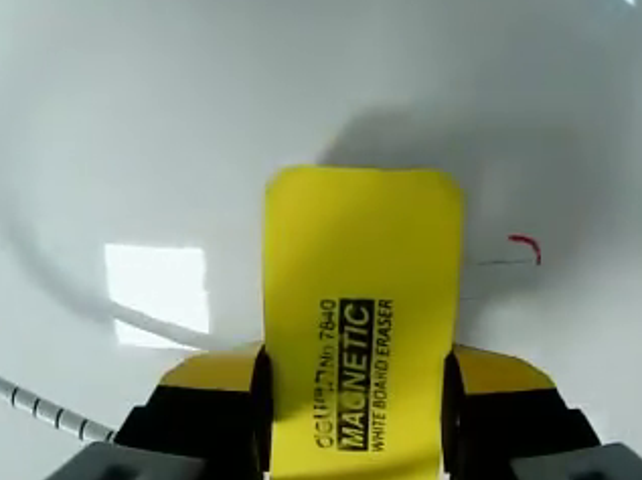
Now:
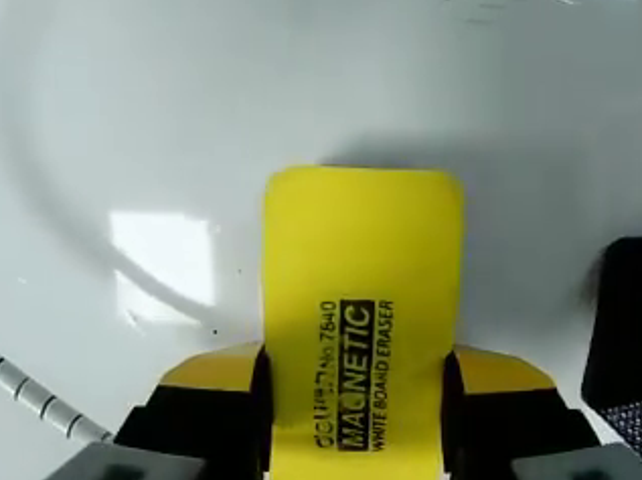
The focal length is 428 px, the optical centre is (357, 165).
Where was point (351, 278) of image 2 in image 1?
moved
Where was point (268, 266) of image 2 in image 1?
moved
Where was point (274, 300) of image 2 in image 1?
moved
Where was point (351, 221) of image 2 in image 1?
moved
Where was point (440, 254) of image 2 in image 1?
moved
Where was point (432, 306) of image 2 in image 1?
moved
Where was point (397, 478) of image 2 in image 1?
moved
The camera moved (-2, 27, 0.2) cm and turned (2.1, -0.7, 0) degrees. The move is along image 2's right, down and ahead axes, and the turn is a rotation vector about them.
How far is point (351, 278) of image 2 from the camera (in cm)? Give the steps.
In image 1: it moved, so can't triangulate
Depth by eye ≈ 9.4 cm
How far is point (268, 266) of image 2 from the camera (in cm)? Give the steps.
In image 1: it moved, so can't triangulate
Depth by eye ≈ 9.3 cm
